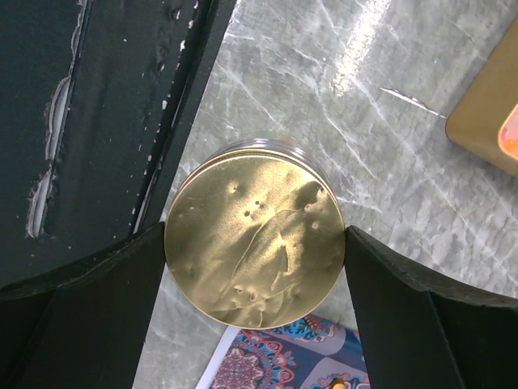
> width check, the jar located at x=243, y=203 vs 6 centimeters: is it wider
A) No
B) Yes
B
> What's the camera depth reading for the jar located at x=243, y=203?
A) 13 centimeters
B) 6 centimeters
A
